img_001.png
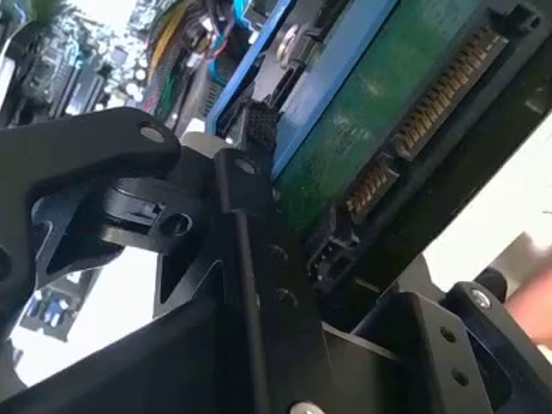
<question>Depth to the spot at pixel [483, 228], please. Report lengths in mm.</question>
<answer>560 mm</answer>
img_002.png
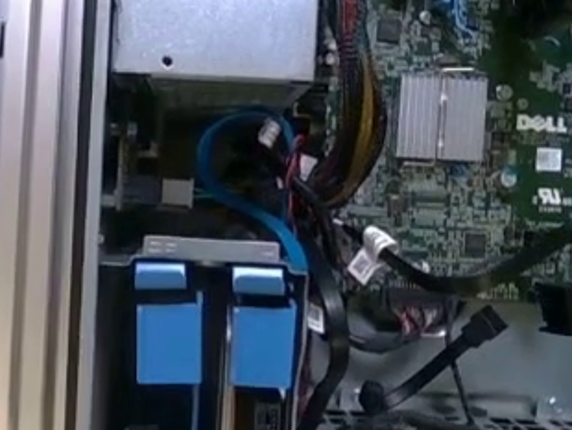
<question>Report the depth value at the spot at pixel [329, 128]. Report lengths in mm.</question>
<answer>367 mm</answer>
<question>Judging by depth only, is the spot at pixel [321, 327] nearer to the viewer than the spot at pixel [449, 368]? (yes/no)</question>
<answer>yes</answer>
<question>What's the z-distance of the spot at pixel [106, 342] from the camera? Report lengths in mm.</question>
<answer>246 mm</answer>
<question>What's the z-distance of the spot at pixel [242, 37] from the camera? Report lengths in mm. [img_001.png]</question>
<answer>347 mm</answer>
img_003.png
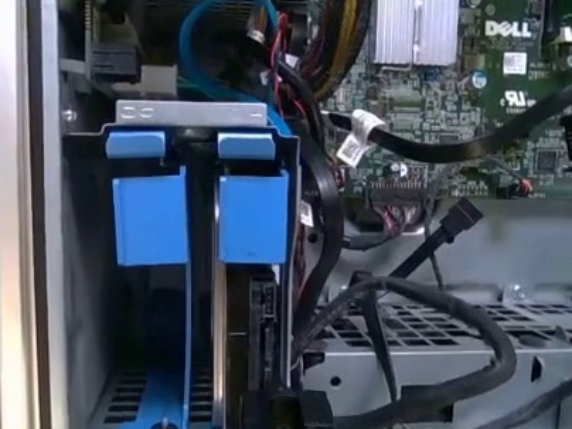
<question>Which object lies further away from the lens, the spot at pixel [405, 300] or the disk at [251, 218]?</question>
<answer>the spot at pixel [405, 300]</answer>
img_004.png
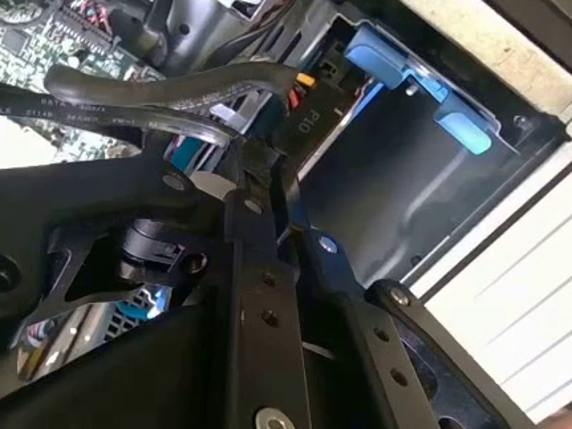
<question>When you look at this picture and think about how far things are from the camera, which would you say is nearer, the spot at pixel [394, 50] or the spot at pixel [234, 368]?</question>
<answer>the spot at pixel [234, 368]</answer>
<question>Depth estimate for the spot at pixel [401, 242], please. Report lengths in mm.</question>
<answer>192 mm</answer>
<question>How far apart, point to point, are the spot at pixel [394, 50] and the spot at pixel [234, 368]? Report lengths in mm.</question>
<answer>104 mm</answer>
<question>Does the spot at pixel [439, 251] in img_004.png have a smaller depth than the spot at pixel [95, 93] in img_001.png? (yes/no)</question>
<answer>yes</answer>
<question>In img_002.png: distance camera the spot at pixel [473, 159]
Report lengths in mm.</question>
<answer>376 mm</answer>
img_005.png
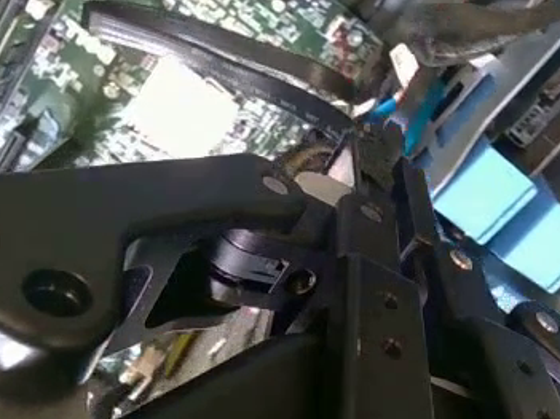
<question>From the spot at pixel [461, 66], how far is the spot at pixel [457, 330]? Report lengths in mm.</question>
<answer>172 mm</answer>
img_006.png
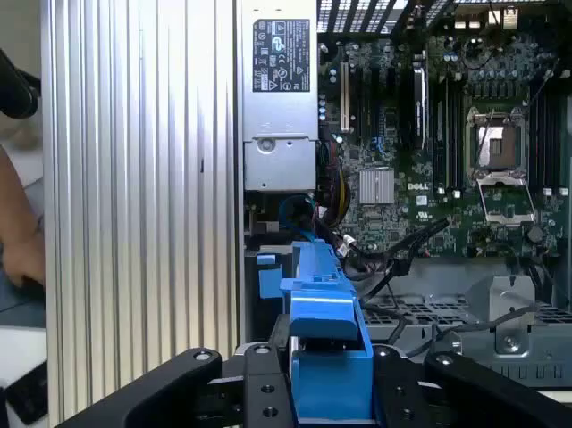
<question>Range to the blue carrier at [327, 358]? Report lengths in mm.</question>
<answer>105 mm</answer>
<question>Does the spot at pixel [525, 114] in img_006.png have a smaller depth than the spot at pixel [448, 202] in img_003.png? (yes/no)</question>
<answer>no</answer>
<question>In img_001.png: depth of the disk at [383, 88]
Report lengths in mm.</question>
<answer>107 mm</answer>
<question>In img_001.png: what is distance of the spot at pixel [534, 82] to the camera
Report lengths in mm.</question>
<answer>87 mm</answer>
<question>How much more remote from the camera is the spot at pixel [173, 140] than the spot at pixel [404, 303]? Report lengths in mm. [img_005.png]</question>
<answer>245 mm</answer>
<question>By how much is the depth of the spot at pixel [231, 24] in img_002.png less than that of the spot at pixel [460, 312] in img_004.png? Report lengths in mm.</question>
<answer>162 mm</answer>
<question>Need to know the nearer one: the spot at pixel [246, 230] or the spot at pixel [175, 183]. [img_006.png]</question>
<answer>the spot at pixel [246, 230]</answer>
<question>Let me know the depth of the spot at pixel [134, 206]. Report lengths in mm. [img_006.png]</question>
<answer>474 mm</answer>
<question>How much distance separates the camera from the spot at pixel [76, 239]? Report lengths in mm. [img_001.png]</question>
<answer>102 mm</answer>
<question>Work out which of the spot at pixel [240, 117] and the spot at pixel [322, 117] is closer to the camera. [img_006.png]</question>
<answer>the spot at pixel [240, 117]</answer>
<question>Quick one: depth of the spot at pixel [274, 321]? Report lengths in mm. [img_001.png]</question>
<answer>76 mm</answer>
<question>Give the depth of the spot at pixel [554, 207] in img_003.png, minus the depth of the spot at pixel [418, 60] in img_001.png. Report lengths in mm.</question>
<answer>244 mm</answer>
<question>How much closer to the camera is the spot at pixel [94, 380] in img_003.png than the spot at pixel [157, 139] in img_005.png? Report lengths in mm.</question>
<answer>126 mm</answer>
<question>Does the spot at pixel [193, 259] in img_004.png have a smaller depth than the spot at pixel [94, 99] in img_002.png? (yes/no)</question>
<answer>yes</answer>
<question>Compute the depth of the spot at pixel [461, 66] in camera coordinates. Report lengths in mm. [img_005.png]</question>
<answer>246 mm</answer>
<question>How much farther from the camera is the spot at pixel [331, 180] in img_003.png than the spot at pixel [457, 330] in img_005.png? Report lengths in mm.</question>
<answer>107 mm</answer>
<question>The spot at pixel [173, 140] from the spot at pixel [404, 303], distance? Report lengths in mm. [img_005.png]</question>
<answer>260 mm</answer>
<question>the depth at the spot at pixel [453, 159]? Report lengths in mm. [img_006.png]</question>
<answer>441 mm</answer>
